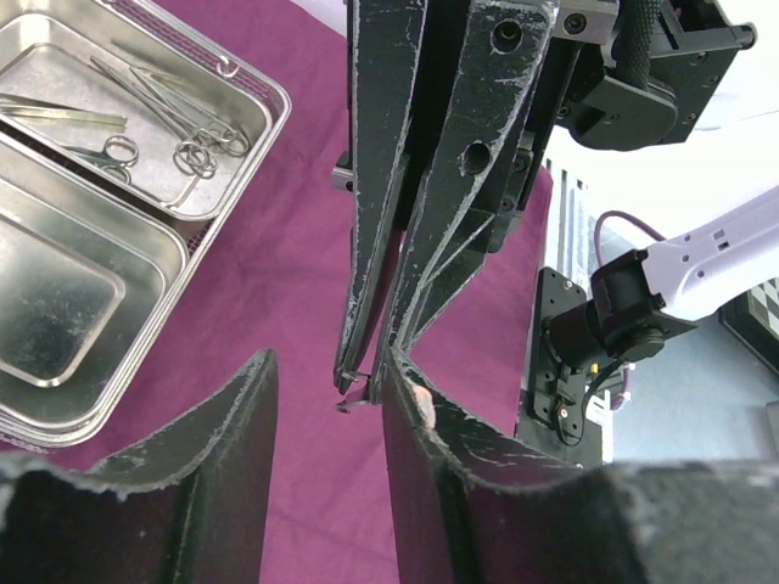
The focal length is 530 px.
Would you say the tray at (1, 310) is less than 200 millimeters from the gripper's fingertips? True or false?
false
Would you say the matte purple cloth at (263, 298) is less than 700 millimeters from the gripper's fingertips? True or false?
true
